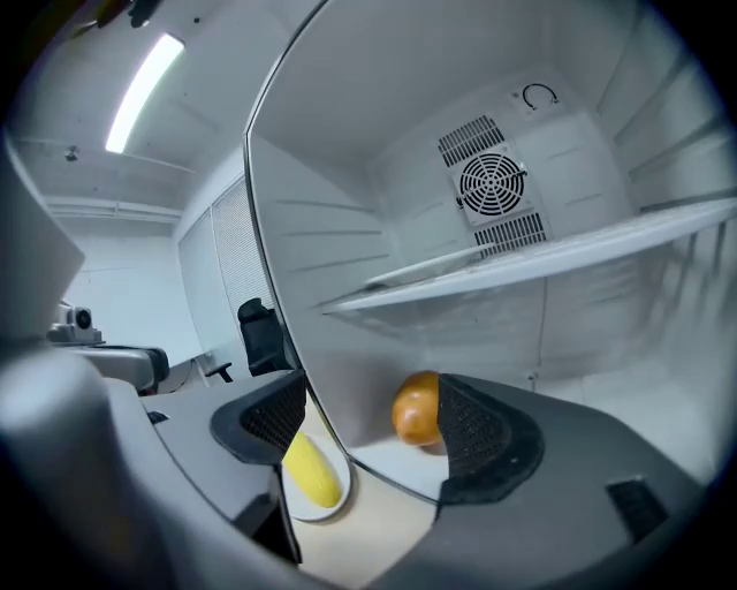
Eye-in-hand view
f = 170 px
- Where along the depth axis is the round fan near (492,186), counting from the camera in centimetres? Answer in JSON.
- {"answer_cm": 16.7}
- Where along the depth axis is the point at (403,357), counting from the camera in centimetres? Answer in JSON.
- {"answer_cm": 25.7}
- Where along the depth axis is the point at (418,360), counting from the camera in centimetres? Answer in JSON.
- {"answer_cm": 28.2}
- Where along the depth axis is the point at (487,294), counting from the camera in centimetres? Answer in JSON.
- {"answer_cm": 21.6}
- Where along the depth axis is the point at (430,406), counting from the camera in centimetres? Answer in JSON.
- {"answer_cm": 13.6}
